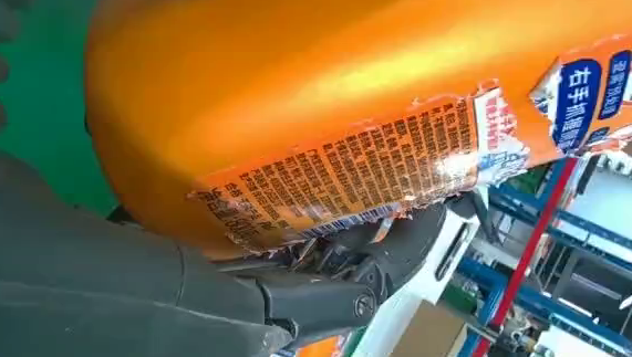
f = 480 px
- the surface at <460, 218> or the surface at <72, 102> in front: the surface at <72, 102>
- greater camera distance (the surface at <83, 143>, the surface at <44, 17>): the surface at <83, 143>
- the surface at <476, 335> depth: 2434 mm
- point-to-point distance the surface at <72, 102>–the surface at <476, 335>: 2516 mm
